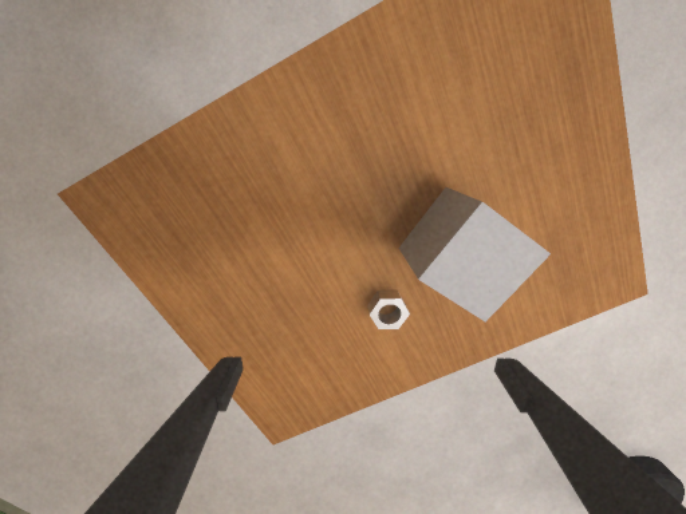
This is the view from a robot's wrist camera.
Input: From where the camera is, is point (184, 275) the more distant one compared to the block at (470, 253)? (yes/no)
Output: Yes
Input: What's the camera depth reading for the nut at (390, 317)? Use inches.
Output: I'd estimate 9.0 in.
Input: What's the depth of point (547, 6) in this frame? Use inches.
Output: I'd say 6.5 in.
